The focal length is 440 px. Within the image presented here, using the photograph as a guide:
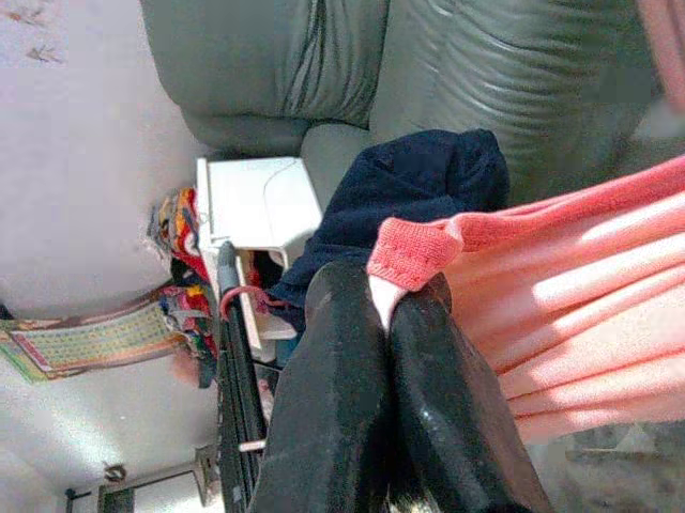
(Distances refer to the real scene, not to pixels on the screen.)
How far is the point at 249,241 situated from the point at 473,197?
22.01 inches

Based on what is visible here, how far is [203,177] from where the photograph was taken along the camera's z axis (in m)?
1.106

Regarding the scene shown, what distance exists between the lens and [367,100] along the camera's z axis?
3.394 feet

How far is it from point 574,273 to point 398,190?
1.368 ft

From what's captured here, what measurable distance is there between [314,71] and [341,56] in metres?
0.074

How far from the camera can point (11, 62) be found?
1.061 metres

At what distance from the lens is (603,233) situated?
3.96 inches

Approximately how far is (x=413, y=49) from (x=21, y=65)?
97.8cm

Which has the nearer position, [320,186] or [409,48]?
[409,48]

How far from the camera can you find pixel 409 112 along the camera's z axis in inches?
33.52

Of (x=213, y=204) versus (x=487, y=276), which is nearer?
(x=487, y=276)

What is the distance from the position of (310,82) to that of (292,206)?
0.297m

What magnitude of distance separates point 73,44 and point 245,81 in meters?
0.456

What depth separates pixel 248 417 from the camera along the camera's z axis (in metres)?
0.404

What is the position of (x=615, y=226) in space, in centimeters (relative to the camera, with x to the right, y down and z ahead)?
(6.4, -0.7, 10.1)

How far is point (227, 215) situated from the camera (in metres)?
1.008

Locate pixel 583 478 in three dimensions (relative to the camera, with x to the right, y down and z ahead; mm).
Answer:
(599, 560, 1060)

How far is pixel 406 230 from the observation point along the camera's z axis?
77 mm

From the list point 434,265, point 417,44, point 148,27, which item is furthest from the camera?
point 148,27

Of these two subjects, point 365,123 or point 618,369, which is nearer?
point 618,369

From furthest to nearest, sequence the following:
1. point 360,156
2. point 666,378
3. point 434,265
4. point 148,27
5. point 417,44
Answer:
point 148,27
point 417,44
point 360,156
point 666,378
point 434,265

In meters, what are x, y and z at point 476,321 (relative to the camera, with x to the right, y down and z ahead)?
(0.033, 0.017, 0.108)

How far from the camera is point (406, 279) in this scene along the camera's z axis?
0.074 meters
